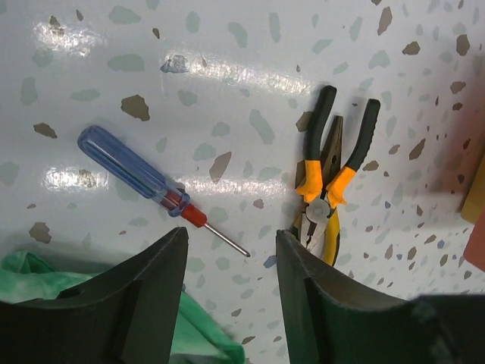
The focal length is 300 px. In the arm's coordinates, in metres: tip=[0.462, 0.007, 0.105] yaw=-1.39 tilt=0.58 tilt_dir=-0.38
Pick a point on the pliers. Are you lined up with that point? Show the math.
Pliers: pixel (319, 219)
Going straight down, the gripper lands at: (196, 176)
Error right in the picture: about 0.101 m
Error up in the picture: about -0.043 m
Picture right, in the arm's axes = (cos(yaw), sin(yaw)) = (cos(-1.39), sin(-1.39)) = (0.180, -0.984)
Picture up, in the arm's axes = (-sin(yaw), cos(yaw)) = (0.984, 0.180)
Move = error right * picture right + error up * picture up = 0.101 * (0.180, -0.984) + (-0.043) * (0.984, 0.180) = (-0.024, -0.107) m
New position = tip + move = (0.462, 0.007) + (-0.024, -0.107) = (0.438, -0.100) m
Distance to move = sqrt((-0.024)^2 + (-0.107)^2) = 0.110 m
Lined up (within 0.02 m)? 0.110 >= 0.02, so no
